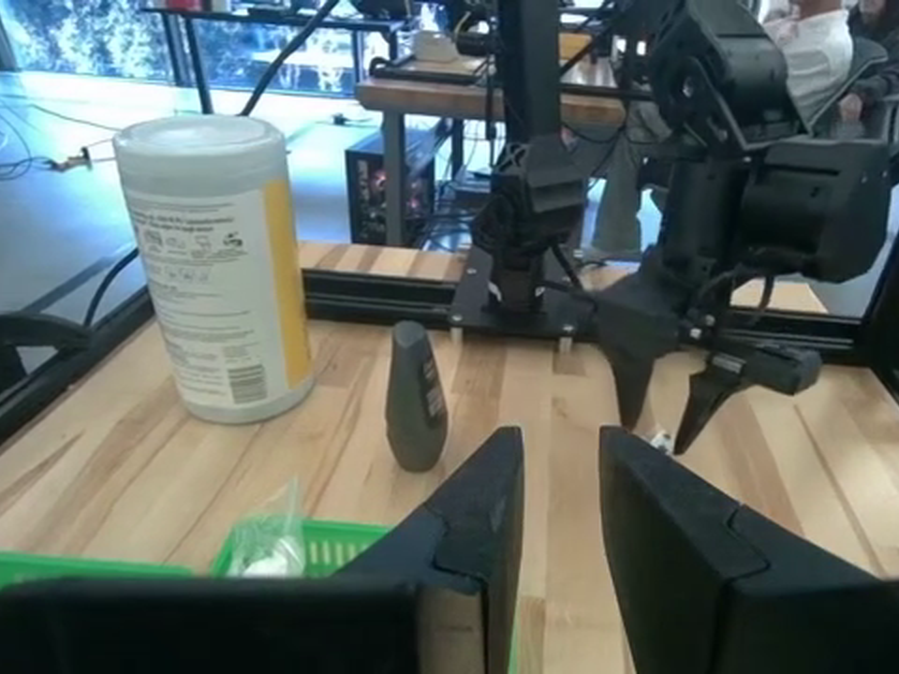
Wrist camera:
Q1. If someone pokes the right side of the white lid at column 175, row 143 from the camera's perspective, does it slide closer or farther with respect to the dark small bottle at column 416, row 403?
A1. farther

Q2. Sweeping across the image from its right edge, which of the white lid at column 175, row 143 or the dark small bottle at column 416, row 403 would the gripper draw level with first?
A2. the dark small bottle

